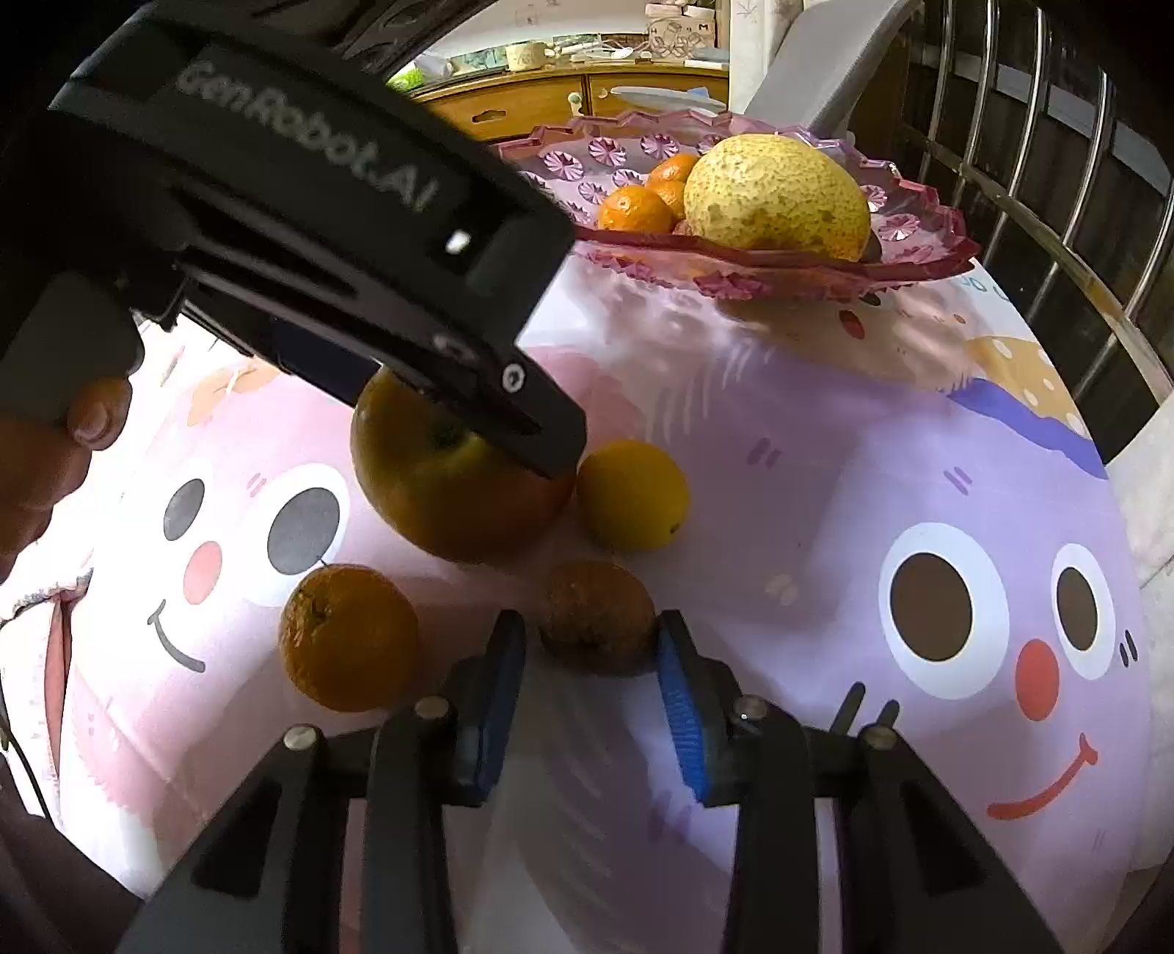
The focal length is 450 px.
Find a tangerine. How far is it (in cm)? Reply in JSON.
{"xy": [349, 639], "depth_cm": 10.1}
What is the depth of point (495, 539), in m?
0.118
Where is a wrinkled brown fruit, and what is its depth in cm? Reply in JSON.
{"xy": [599, 617], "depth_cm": 10.9}
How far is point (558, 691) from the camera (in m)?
0.122
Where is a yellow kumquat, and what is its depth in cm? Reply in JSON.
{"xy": [635, 496], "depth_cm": 12.3}
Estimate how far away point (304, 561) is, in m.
0.151
